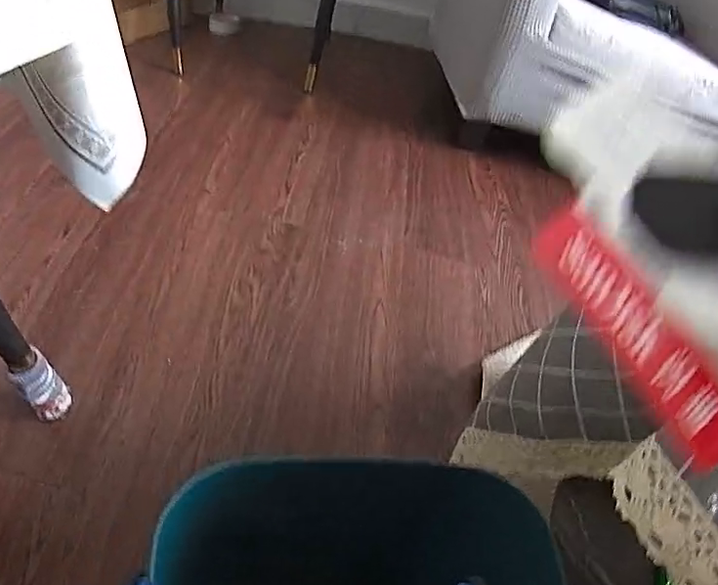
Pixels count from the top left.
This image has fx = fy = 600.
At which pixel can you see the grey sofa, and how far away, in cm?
column 598, row 39, 96 centimetres
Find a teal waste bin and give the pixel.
column 354, row 470
